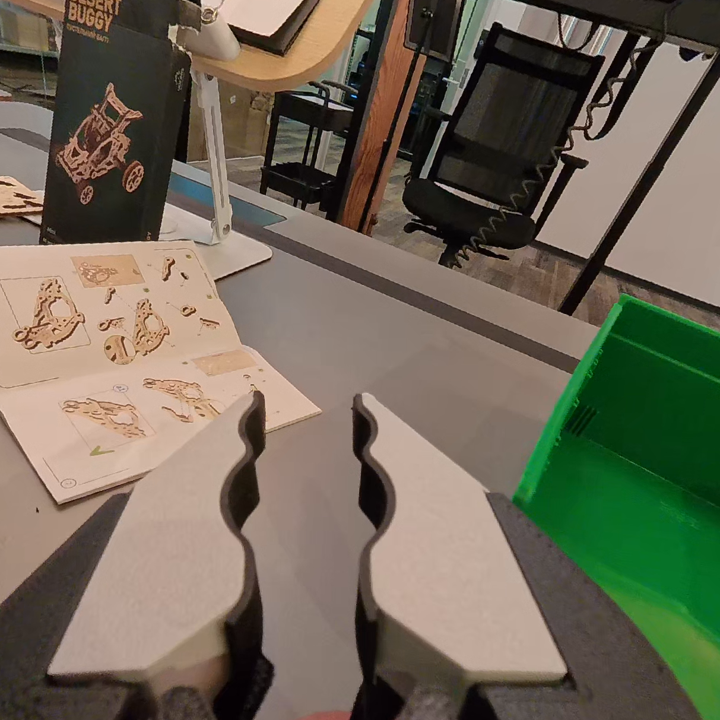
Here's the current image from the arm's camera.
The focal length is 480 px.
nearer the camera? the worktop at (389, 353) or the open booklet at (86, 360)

The open booklet.

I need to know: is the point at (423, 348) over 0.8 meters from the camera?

No.

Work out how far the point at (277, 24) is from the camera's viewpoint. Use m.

Roughly 0.357 meters.

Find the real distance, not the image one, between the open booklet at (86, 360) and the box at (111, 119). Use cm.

Roughly 17.8 centimeters.

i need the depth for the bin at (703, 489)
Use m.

Roughly 0.354 meters.

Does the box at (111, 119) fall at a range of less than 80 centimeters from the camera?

Yes.

